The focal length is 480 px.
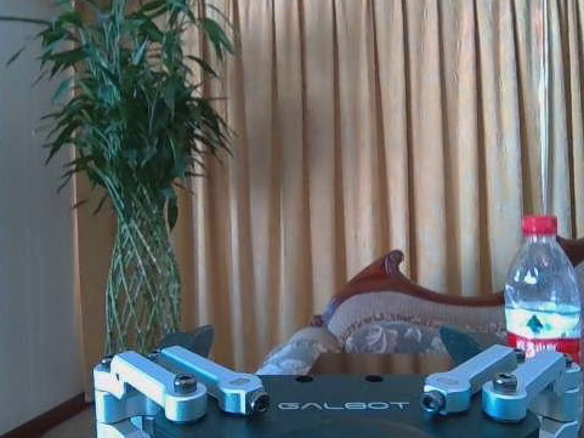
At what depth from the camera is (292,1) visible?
2494mm

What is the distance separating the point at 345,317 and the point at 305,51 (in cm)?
142.2

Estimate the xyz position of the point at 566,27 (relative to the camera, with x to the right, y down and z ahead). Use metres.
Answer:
(1.295, -0.906, 2.217)

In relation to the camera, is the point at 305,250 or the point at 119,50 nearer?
the point at 119,50

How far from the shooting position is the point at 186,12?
2054 mm

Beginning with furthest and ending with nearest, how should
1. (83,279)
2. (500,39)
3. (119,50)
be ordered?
(83,279) > (500,39) > (119,50)

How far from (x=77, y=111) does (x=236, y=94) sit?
3.081ft

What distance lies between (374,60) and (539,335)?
218.8cm

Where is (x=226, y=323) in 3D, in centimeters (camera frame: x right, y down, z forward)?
(-34.7, 55.4, 254.5)

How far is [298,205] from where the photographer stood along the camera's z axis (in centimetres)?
249.8

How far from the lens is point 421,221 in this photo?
2343 mm

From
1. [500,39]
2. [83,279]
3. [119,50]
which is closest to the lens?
[119,50]

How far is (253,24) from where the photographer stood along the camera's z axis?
2.538 m

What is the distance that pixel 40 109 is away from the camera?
2.473 metres

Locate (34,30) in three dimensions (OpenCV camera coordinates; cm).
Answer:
(-129.4, -94.7, 243.2)

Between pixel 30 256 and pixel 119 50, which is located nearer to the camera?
pixel 119 50

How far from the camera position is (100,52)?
1.830 m

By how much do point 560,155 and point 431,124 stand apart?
611 millimetres

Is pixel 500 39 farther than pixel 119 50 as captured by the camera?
Yes

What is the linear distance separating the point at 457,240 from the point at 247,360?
4.071 ft

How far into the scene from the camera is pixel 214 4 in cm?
257.8

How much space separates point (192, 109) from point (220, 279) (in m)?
1.005

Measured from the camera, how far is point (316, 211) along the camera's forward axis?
247.1 centimetres
